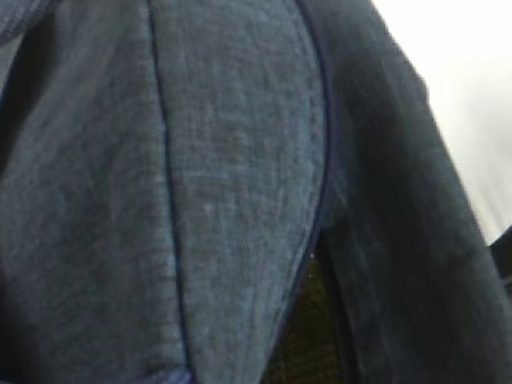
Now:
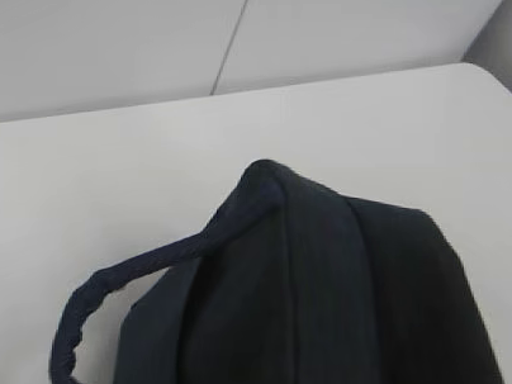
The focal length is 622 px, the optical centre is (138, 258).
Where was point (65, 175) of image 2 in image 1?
out of view
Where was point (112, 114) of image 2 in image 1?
out of view
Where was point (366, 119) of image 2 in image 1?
out of view
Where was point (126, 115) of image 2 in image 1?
out of view
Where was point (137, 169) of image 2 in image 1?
out of view
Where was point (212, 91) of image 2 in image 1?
out of view
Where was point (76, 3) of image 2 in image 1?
out of view
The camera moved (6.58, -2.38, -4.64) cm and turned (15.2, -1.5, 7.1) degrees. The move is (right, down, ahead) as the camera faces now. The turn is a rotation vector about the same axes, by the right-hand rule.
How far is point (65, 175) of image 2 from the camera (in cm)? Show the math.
Same point in image 1: out of view, so can't triangulate
Depth: about 54.8 cm
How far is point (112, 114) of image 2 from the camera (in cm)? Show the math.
Same point in image 1: out of view, so can't triangulate
Depth: about 60.9 cm
